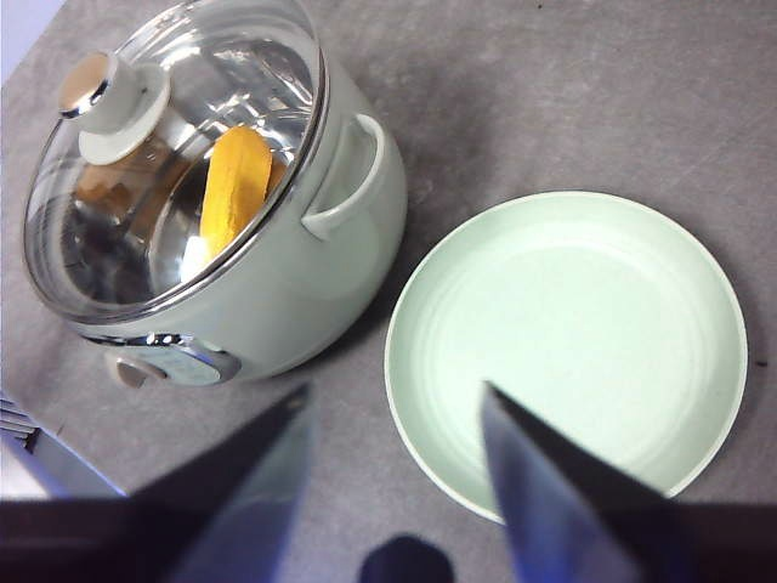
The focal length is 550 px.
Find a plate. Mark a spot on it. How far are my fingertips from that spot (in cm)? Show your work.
Where the fingertips would meet: at (397, 395), depth ≈ 13.4 cm
Plate: at (578, 300), depth ≈ 33.9 cm
Ahead = object depth − fingertip depth = 33.9 − 13.4 = 20.5 cm
Right of the fingertips ≈ 11.2 cm
Down from the fingertips ≈ -1.9 cm
Distance = √(ahead² + right² + down²) = √(20.5² + 11.2² + (-1.9)²) = 23.4 cm
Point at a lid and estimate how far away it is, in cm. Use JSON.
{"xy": [125, 233], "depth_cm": 43.8}
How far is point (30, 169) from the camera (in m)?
0.69
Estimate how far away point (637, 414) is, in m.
0.30
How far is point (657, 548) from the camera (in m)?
0.06
